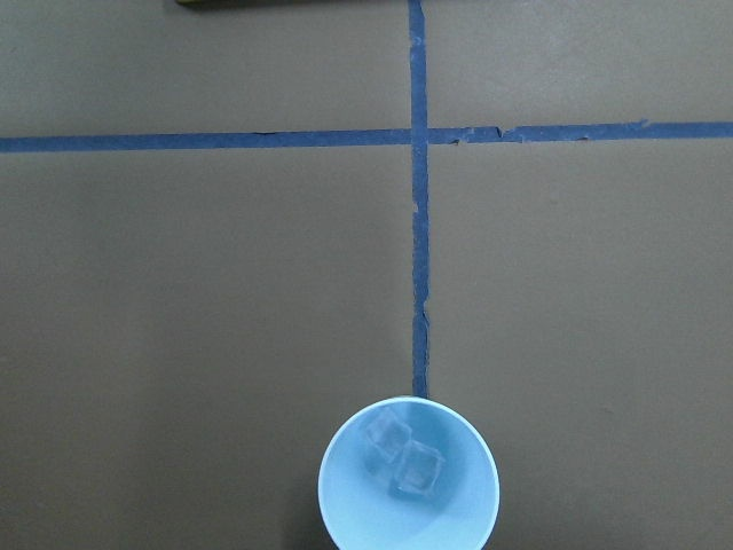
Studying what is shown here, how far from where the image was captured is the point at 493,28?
0.33 metres

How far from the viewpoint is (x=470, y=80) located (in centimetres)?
32.7

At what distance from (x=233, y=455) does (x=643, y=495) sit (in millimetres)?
237

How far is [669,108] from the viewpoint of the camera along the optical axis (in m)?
0.32

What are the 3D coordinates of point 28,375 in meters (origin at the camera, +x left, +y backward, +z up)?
(0.210, -0.327, -0.063)

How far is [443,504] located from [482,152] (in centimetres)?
20.2

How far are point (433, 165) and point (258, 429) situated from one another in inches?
7.51

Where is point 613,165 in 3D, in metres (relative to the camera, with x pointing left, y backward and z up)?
(-0.147, -0.317, 0.065)

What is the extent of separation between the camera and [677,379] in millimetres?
304

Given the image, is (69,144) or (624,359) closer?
(624,359)

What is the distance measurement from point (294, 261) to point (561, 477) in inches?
7.87

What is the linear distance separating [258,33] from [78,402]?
0.841ft

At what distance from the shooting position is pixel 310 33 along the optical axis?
1.104ft

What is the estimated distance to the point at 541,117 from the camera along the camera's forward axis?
0.32m

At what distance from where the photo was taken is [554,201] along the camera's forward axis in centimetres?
31.8

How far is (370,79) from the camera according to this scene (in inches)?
13.04

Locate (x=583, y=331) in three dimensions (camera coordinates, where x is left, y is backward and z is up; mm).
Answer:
(-126, -310, -34)

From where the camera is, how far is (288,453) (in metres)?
0.31

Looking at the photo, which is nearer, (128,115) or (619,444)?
(619,444)

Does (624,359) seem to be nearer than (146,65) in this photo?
Yes
